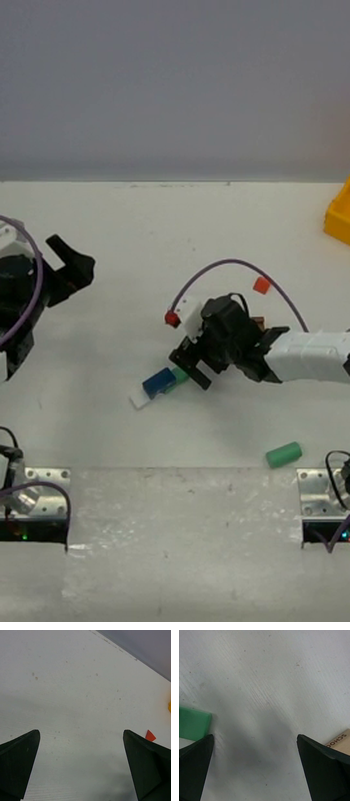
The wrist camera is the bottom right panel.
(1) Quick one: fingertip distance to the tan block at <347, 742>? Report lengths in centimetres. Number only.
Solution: 10.3
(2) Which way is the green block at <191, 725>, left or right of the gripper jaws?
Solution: left
